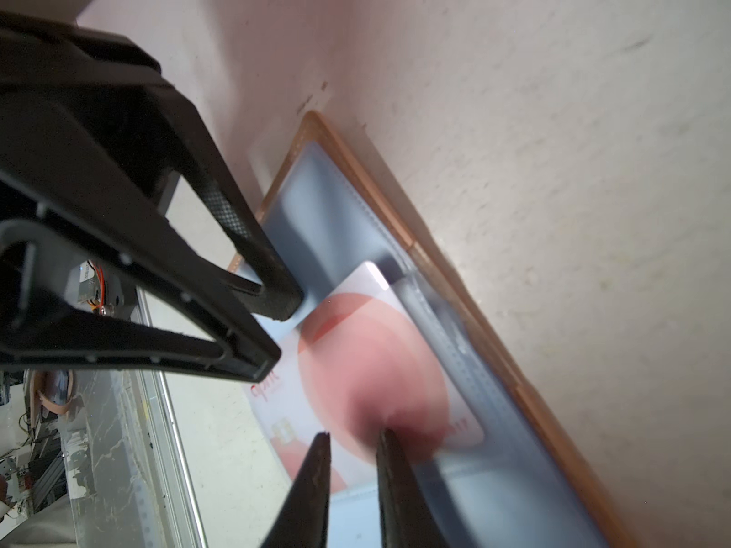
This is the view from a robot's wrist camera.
What's the distance from my viewpoint to point <197, 20> (metres)?
0.165 metres
Point <404, 119> vs point <140, 264>: is the first one nearer the camera?
no
What depth does the camera see point <277, 260> at (metres)?
0.109 metres
What is the depth value of point <208, 483> (metres)?
0.194 metres
distance camera point <46, 410>
Give it in metres.
0.509 metres
Can you estimate how far point <46, 410> is from point <197, 20> (metres)?
0.670 metres
Could you estimate how far point <43, 69> is from the camera (metres)?
0.067 metres
How far is point <404, 119> located from point <277, 260> (metres)?
0.060 metres
